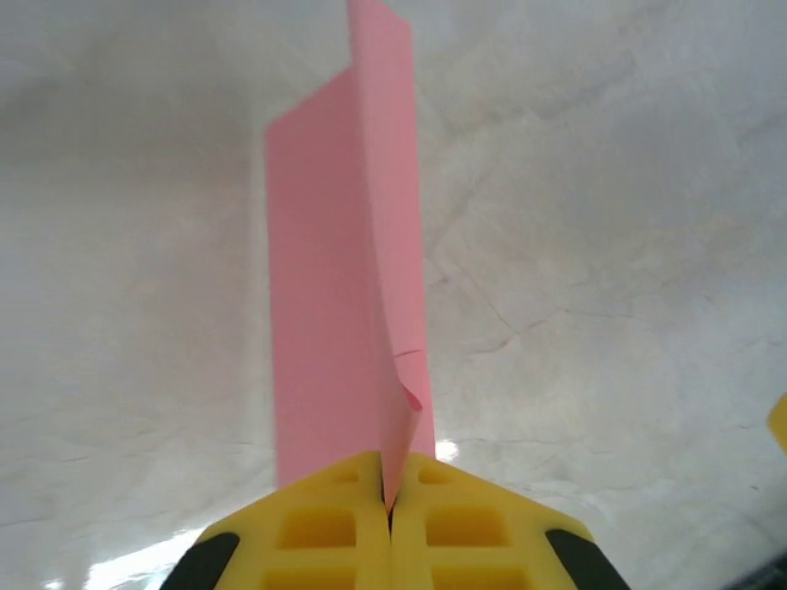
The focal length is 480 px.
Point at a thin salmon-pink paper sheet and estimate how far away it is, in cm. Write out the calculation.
Location: (348, 316)
Opposite edges: (270, 257), (421, 251)
Apparent span = sqrt((421 - 270)^2 + (257 - 251)^2) = 151 px
Actual span: about 7.9 cm
Distance = focal length * actual span / apparent span = 480 * 7.9 / 151 = 25.1 cm
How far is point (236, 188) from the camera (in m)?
0.222
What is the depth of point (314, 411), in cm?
23.7
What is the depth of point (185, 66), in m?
0.211
